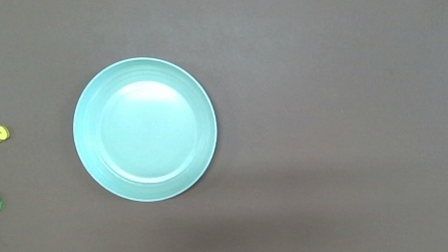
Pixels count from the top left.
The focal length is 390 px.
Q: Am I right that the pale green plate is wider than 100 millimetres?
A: Yes
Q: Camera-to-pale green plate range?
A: Approx. 556 millimetres
